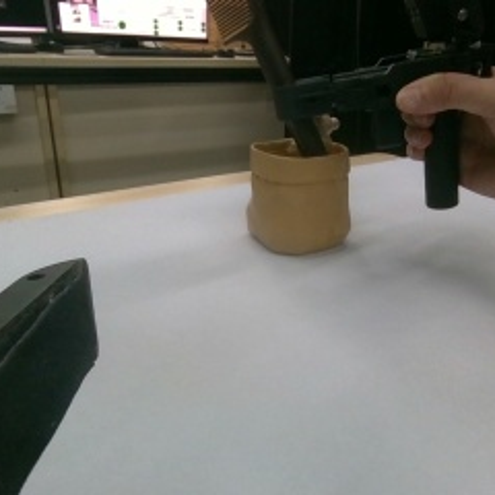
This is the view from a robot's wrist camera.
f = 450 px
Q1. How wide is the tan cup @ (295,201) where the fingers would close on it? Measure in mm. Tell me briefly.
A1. To grasp the tan cup @ (295,201), the gripper must open about 74 mm.

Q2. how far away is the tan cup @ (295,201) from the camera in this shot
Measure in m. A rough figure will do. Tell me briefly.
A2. The z-distance from the camera to the tan cup @ (295,201) is 0.33 m.

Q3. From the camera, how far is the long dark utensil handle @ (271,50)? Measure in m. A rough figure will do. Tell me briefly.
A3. The long dark utensil handle @ (271,50) sits 0.31 m from the camera.

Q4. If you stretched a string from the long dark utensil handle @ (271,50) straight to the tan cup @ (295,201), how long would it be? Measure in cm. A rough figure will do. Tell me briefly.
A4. Straight-line distance, the long dark utensil handle @ (271,50) to the tan cup @ (295,201): 11 cm.

